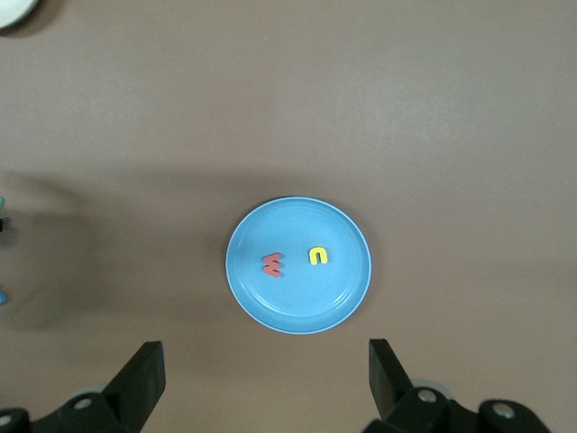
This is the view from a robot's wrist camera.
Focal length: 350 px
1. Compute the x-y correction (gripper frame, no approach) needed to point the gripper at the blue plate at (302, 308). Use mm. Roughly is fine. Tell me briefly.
Move the gripper 31mm right and 109mm down.
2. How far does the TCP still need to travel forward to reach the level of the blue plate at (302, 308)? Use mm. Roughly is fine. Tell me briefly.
329mm from the fingertips.
